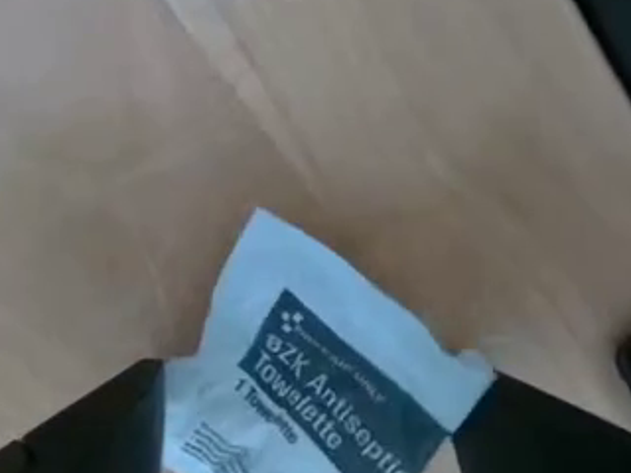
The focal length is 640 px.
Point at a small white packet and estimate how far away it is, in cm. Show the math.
Location: (322, 397)
Opposite edges: (205, 329), (418, 471)
Size in the image = √((418 - 205)² + (471 - 329)²) = 256 px
Real size ≈ 3.8 cm
Depth = focal length × real size / size in the image = 640 × 3.8 / 256 = 9.5 cm
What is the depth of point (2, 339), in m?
0.11
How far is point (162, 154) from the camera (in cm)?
9.2
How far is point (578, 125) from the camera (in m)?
0.09
